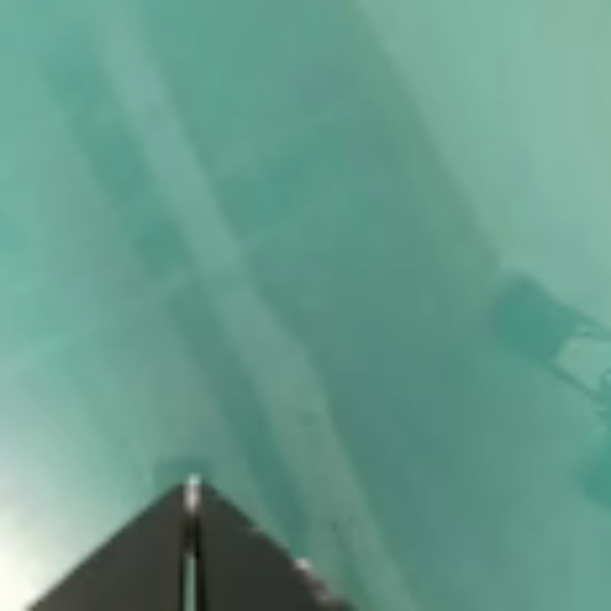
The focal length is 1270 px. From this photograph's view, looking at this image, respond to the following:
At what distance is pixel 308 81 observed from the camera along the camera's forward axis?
18.49 inches

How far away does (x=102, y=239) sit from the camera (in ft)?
1.486

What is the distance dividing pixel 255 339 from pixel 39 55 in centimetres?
13.4

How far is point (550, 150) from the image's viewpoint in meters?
0.468

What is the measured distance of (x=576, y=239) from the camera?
46.1cm

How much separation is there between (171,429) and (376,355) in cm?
7.7

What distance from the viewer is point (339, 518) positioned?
438 millimetres

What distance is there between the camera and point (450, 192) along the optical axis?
1.520 ft

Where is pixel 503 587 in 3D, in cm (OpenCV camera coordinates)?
(6.7, 9.6, 43.6)

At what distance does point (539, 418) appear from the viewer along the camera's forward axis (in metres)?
0.447

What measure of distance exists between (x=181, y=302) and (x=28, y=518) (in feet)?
0.304

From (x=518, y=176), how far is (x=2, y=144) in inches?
7.40

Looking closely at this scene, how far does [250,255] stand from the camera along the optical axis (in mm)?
455

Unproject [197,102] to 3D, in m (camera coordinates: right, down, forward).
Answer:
(-0.040, -0.075, 0.465)

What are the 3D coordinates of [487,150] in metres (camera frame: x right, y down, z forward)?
(0.066, -0.057, 0.468)

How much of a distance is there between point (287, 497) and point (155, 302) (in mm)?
83

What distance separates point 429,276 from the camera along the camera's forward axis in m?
0.456

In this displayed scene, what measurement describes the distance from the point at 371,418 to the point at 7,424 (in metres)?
0.127
